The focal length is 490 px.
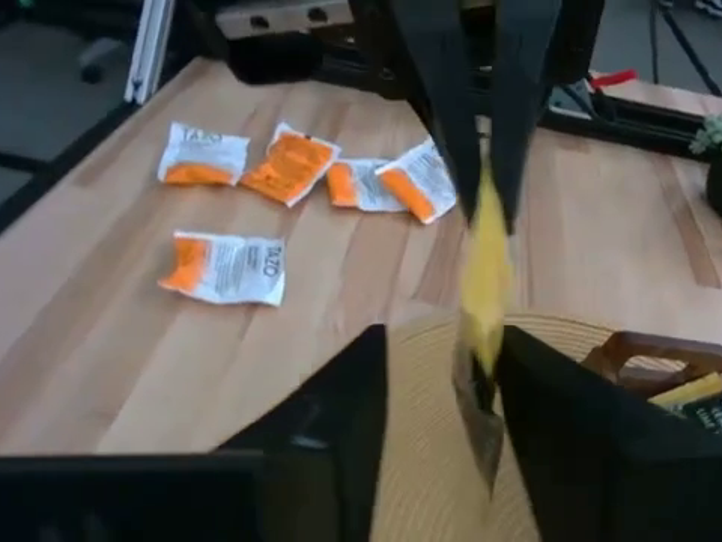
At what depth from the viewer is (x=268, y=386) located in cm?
29.2

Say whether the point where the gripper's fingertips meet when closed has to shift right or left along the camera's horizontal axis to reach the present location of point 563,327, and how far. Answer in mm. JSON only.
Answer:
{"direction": "right", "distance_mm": 122}

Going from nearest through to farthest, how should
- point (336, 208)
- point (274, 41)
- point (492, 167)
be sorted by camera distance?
point (492, 167), point (274, 41), point (336, 208)

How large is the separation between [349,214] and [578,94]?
318mm

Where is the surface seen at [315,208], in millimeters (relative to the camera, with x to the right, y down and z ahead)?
(-36, -50, 401)

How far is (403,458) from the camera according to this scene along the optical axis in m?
0.267

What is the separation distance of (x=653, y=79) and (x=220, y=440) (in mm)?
3109

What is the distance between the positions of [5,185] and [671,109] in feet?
2.177

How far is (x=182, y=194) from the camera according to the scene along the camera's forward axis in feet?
1.312

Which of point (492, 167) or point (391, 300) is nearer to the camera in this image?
point (492, 167)

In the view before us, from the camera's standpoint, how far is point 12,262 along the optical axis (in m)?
0.341

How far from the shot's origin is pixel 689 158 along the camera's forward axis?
50.6 centimetres

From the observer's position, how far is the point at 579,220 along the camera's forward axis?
0.420 m

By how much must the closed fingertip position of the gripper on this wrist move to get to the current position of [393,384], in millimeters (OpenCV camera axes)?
(-1, 51, 190)

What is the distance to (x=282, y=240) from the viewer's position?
14.59 inches

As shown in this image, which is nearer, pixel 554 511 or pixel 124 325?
pixel 554 511

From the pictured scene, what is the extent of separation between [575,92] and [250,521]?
587 mm

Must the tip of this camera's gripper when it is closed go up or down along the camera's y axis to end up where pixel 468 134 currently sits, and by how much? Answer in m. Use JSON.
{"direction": "up", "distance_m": 0.052}

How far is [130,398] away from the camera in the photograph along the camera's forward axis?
0.282 m

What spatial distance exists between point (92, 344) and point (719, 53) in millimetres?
3925

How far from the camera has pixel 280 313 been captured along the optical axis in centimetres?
32.8

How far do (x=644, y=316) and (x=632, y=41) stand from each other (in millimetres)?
3342

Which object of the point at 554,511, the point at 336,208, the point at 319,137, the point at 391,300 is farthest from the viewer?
the point at 319,137

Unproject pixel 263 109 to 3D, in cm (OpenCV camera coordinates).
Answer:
(-9.6, -16.1, 49.8)

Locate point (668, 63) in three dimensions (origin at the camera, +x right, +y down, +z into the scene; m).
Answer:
(1.839, -1.240, 2.746)

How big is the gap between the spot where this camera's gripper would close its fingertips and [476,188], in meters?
0.040
